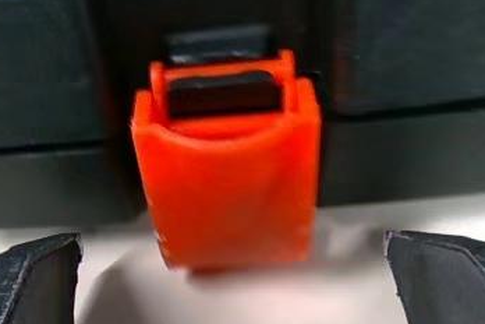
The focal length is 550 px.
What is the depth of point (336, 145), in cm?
9.5
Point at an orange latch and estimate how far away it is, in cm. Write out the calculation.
Location: (229, 169)
Opposite edges: (139, 170), (320, 154)
Size in the image = √((320 − 139)² + (170 − 154)²) = 182 px
Actual size ≈ 2.9 cm
Distance = focal length × actual size / size in the image = 550 × 2.9 / 182 = 8.8 cm
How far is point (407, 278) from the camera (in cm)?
9.9
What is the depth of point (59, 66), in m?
0.083
